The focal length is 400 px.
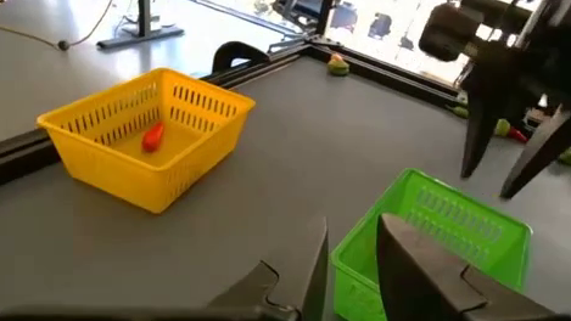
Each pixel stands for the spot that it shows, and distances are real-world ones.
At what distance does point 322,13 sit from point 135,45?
57.07 inches

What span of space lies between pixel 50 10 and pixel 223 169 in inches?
137.76

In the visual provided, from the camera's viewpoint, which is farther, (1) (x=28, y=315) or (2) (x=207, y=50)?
(2) (x=207, y=50)

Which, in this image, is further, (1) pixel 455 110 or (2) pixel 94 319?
(1) pixel 455 110

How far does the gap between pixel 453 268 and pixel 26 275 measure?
28.0 centimetres

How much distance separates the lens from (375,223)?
0.295 m

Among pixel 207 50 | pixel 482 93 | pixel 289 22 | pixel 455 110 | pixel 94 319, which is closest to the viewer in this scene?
pixel 94 319

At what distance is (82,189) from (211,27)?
3451mm

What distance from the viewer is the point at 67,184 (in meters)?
0.338

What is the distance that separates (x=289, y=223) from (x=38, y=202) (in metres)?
0.199

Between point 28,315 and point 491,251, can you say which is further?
point 491,251

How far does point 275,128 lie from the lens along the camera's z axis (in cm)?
48.4

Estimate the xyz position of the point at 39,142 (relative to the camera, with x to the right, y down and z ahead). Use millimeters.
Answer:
(-212, -15, 352)

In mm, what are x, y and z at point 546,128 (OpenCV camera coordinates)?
(181, -23, 261)

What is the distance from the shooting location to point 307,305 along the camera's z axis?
0.219 feet

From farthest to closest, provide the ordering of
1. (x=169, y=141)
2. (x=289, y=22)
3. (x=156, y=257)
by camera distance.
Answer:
(x=289, y=22), (x=169, y=141), (x=156, y=257)

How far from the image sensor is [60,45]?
8.685ft

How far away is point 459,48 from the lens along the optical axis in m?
0.259

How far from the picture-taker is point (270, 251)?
12.41 inches

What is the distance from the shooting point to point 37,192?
1.063 feet

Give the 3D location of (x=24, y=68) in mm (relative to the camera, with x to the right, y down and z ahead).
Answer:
(-1479, -523, 2332)

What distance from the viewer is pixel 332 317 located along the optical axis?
0.892 ft

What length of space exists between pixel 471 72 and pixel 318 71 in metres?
0.431
